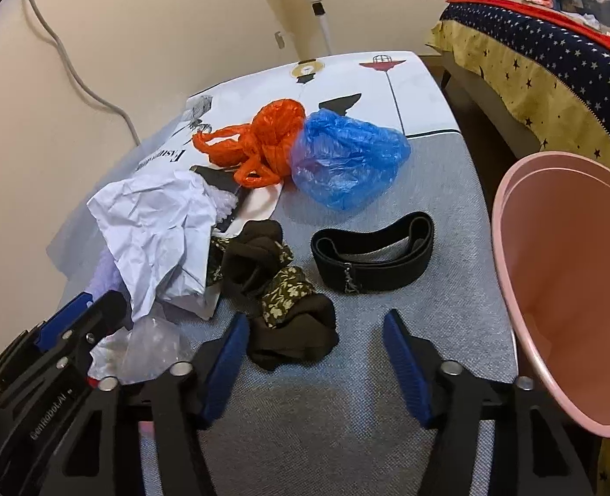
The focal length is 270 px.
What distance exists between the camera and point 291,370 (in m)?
0.127

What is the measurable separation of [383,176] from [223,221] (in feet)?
0.405

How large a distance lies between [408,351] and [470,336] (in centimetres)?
4.9

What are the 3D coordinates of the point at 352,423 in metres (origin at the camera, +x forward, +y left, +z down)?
(0.101, -0.021, 0.079)

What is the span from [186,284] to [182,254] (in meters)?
0.016

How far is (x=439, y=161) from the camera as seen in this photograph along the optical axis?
0.593ft

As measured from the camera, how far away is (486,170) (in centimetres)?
64.2

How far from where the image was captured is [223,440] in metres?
0.111

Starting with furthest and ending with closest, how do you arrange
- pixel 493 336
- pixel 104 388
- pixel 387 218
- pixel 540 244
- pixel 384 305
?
pixel 540 244, pixel 387 218, pixel 384 305, pixel 493 336, pixel 104 388

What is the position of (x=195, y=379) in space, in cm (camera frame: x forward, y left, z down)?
(7.1, 3.5, 4.1)

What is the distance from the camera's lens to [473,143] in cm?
72.4

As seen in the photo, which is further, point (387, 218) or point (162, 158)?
point (162, 158)

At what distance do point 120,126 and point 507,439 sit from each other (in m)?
0.557

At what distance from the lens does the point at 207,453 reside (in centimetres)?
10.7

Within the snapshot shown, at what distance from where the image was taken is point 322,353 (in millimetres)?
119

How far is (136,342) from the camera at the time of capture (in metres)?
0.131

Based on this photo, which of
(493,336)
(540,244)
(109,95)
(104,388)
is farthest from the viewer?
(109,95)

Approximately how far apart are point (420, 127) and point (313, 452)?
0.851 ft

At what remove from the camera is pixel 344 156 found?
17.1 cm

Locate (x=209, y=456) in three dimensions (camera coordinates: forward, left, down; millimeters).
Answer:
(106, 53, 112)

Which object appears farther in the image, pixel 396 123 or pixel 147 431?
pixel 396 123

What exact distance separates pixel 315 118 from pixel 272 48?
106.4 cm
